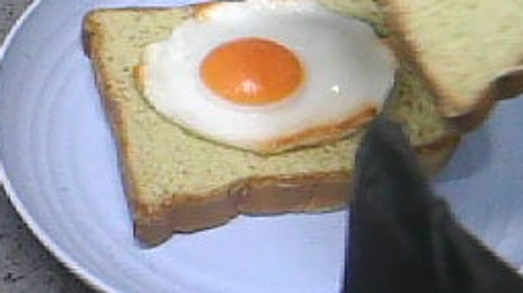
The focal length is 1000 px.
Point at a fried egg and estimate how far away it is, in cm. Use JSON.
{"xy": [265, 74], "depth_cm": 39.9}
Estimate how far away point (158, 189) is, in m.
0.370
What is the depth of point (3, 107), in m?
0.399
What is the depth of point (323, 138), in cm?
38.5
